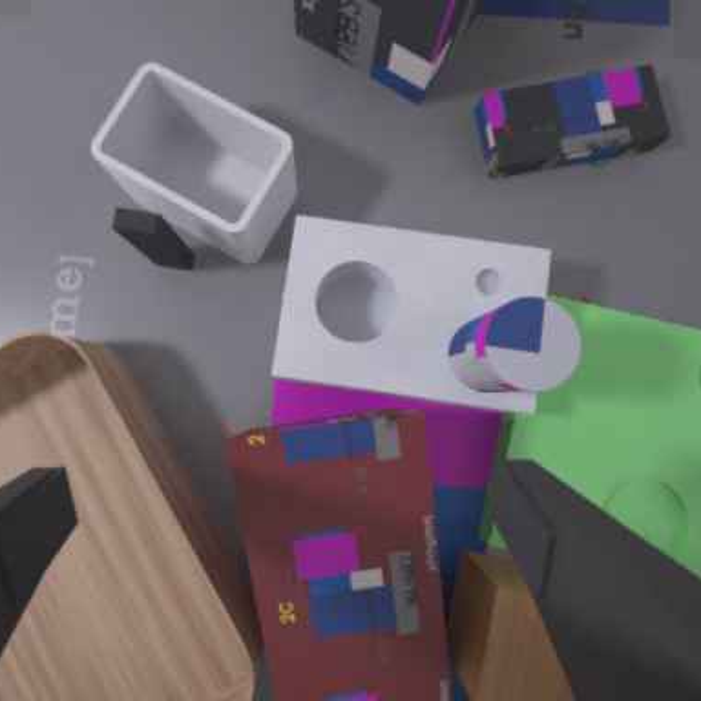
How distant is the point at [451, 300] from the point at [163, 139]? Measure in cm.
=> 15
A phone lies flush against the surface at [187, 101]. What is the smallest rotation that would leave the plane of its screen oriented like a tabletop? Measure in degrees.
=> 90
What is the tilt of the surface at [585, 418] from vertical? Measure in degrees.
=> 90
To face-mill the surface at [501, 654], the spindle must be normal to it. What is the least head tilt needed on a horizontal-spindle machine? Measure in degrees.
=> 90
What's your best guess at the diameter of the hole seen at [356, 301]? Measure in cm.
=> 3
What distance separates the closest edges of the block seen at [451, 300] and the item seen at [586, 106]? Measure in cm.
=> 4
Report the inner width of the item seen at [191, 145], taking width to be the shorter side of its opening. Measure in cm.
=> 4
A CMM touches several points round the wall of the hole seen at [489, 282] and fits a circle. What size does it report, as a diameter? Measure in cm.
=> 1
